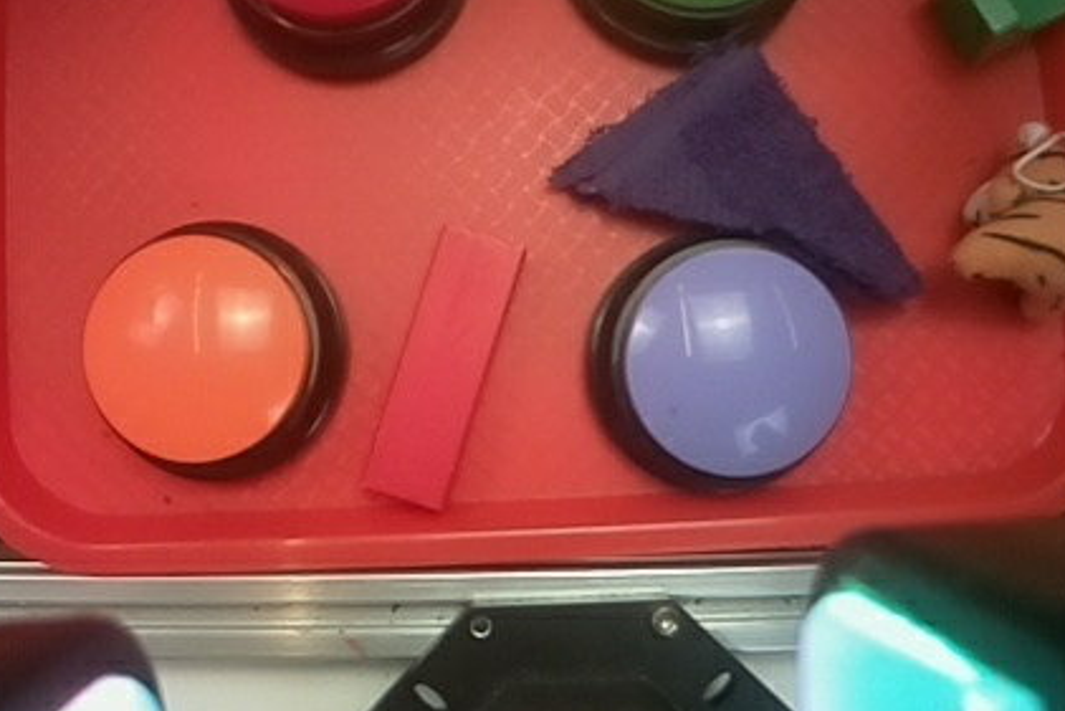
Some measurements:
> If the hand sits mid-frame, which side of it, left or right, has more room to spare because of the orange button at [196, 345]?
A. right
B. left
A. right
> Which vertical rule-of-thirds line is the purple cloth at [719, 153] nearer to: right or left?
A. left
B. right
B. right
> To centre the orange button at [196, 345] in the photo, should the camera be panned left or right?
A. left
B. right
A. left
